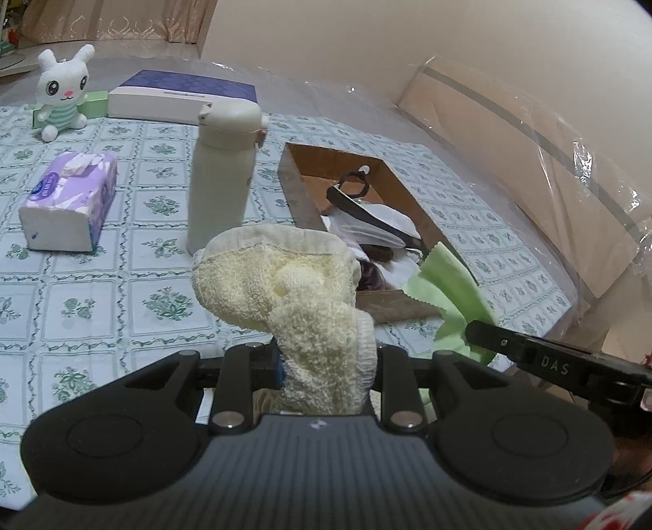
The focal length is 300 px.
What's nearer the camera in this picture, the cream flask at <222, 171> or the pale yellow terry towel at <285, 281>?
the pale yellow terry towel
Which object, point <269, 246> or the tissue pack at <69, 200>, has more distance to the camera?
the tissue pack at <69, 200>
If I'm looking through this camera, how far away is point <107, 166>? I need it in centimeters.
30.7 cm
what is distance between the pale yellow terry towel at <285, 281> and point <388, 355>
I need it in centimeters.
7.4 cm
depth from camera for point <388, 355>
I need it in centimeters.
9.7 cm
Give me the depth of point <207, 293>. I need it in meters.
0.158 m
